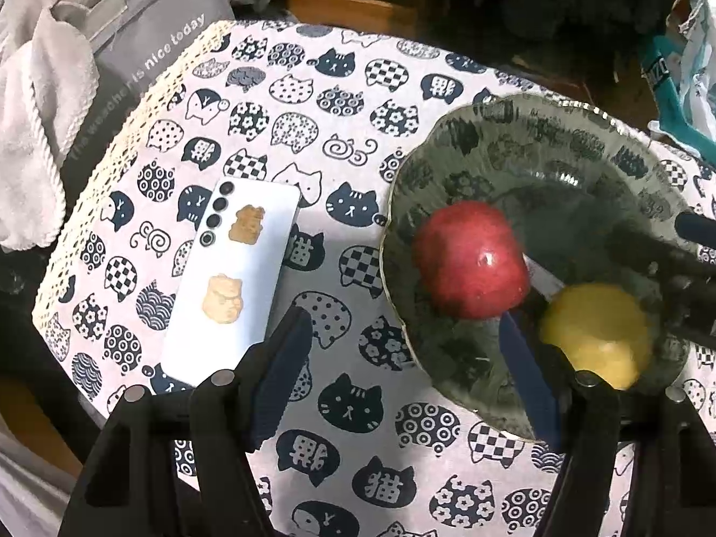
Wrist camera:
Q: Looking from the camera, where would a wedge on the yellow fruit at column 598, row 324 stop it from drifting sideways into the red apple, left or right?
A: right
B: left
A: B
Q: Moving from the red apple to the yellow fruit at column 598, row 324, does the horizontal pixel coordinate increase?
A: no
B: yes
A: B
